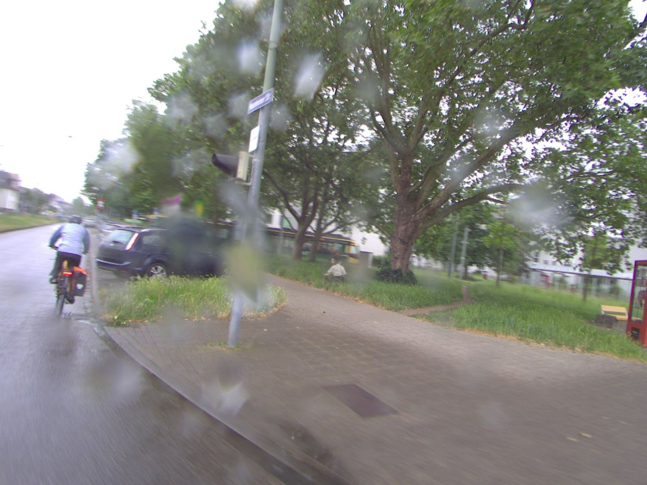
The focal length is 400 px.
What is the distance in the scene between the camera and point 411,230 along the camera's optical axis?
53.3 feet

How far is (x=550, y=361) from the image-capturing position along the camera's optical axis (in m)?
7.24

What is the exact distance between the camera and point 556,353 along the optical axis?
26.0ft

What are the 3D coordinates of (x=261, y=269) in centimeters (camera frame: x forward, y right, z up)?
(1978, -305, -129)

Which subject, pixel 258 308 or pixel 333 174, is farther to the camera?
pixel 333 174

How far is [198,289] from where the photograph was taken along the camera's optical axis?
882cm

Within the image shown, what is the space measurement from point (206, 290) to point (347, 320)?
3.22 meters

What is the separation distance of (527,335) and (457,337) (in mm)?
1933

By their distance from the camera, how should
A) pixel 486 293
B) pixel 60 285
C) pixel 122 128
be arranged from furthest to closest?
pixel 122 128 > pixel 486 293 > pixel 60 285

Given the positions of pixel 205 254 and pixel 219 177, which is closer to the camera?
pixel 205 254

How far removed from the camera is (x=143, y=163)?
33567 mm

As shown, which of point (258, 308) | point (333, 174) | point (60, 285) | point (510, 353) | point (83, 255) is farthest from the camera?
point (333, 174)

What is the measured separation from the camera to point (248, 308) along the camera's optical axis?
27.2ft

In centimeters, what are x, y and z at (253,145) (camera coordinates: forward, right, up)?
(604, -104, 140)

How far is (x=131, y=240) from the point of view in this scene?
34.7ft

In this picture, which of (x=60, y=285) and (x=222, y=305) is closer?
(x=60, y=285)

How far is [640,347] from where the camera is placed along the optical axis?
27.6 ft

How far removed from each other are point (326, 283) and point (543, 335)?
7.77 m

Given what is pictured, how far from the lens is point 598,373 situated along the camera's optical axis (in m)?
6.72

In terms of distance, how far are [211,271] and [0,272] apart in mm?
5133

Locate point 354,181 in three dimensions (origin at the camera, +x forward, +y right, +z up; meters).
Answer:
(15.28, 1.17, 2.23)

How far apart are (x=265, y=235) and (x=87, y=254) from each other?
40472 mm

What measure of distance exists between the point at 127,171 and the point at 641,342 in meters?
36.7
